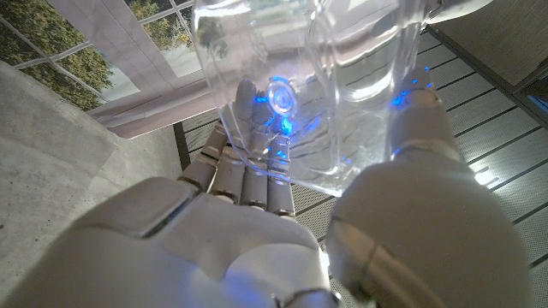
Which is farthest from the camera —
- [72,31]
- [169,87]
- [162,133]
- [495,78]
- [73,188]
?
[495,78]

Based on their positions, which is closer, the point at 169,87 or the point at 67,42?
the point at 67,42

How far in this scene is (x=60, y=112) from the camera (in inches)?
26.53

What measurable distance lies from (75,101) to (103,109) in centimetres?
7.5

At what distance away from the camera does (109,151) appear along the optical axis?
836 mm

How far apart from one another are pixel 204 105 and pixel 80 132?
0.46 m

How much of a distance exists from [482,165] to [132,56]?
2095 mm

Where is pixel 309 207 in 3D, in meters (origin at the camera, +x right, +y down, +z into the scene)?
(0.233, 0.310, 1.380)

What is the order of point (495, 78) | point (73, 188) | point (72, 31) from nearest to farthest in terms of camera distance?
point (72, 31) < point (73, 188) < point (495, 78)

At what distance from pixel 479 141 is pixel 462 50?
0.91 meters

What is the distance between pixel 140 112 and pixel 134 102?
47 mm

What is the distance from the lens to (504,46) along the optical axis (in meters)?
1.49

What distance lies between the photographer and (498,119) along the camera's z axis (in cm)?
147.1

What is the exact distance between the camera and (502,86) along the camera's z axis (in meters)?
1.56

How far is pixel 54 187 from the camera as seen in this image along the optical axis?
57.0 cm

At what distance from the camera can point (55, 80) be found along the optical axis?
60.9cm

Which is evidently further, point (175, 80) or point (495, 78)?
point (495, 78)

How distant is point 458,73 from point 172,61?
7.376 ft

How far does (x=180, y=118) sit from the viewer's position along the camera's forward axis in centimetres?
88.2

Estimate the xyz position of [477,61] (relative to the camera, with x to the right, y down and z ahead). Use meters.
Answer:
(1.769, -0.815, 1.697)

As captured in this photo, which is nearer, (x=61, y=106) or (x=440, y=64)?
(x=61, y=106)

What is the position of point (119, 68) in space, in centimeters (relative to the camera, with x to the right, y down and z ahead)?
(-53.1, -28.7, 64.6)

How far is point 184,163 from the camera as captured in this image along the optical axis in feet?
5.01
